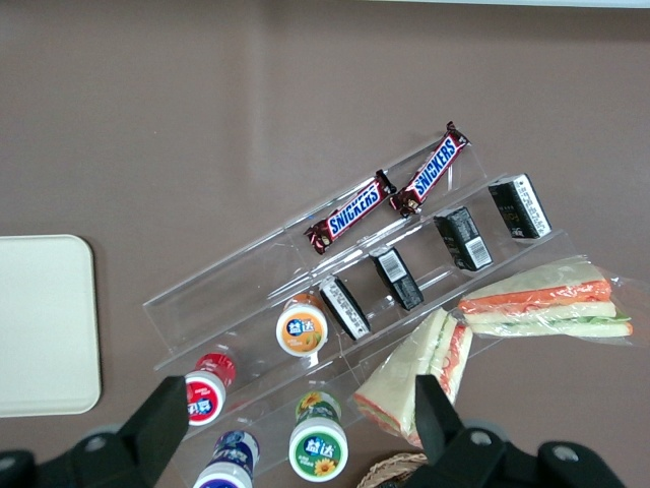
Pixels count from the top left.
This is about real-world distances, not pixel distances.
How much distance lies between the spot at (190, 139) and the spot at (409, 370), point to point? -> 439 mm
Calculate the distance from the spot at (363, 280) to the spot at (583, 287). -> 294 mm
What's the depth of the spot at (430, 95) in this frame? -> 576 mm
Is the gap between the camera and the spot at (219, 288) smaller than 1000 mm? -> Yes
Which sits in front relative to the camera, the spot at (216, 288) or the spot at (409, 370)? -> The spot at (409, 370)
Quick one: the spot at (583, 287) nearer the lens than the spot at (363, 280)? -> Yes
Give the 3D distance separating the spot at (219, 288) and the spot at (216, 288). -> 5 mm
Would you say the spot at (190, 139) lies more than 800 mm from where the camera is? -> No
